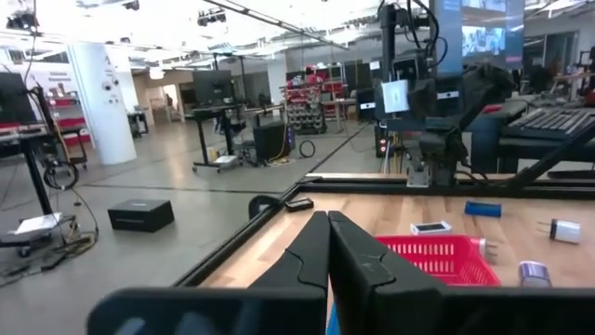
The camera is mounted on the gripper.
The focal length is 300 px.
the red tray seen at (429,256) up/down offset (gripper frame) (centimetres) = 20.0 down
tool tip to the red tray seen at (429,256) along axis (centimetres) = 25.6
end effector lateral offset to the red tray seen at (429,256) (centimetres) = 17.0 right
